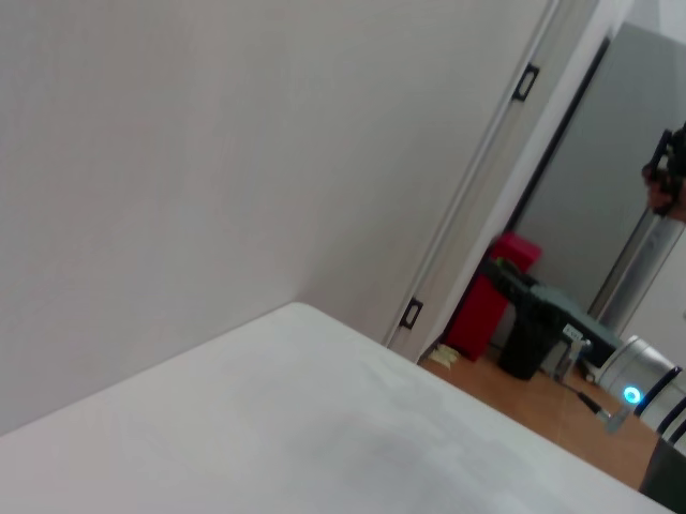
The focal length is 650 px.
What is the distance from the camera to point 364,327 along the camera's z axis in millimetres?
1316

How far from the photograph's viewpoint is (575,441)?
248.8 centimetres

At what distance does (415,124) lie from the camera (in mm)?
948

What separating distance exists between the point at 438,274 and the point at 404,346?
30.6cm

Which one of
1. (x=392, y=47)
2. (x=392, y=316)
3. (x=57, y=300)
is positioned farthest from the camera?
(x=392, y=316)

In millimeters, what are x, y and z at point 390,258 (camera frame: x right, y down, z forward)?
(103, -2, 1223)

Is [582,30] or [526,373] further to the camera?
[526,373]

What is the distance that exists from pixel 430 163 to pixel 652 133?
5.910 feet

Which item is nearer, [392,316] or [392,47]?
[392,47]

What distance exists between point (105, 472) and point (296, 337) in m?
0.33

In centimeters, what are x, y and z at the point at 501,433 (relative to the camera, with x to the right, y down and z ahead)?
(18.8, 19.8, 74.9)

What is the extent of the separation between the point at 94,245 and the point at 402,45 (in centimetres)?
46.0

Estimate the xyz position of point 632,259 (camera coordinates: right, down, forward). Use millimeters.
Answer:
(1227, 0, 2723)

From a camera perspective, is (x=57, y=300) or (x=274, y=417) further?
(x=274, y=417)

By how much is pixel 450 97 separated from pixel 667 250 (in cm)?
208.5

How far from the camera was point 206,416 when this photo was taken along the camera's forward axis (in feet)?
1.85

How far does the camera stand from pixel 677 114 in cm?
250.7

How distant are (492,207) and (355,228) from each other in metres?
1.28

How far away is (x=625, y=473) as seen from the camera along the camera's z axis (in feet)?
7.88

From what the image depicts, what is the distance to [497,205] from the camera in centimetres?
215.2

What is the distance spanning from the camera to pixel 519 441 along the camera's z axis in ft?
2.45

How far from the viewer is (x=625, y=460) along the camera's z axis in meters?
2.51

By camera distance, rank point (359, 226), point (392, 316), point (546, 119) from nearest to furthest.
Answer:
point (359, 226), point (392, 316), point (546, 119)
